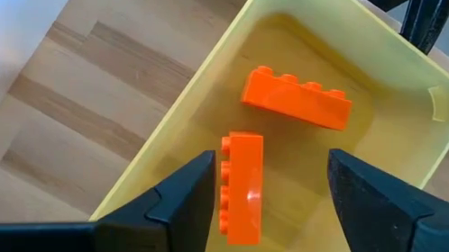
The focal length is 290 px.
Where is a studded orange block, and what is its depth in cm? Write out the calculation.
Position in the image: (242, 145)
Edges: (239, 244), (242, 133)
Size in the image = √((242 − 239)² + (244 − 133)²) = 111 px
True size ≈ 6.3 cm
Distance = focal length × true size / size in the image = 290 × 6.3 / 111 = 16.5 cm
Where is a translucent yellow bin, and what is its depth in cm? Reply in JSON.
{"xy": [305, 31], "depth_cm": 20.0}
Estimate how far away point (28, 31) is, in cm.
17.0
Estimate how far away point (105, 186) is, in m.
0.195
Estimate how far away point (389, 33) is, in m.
0.145
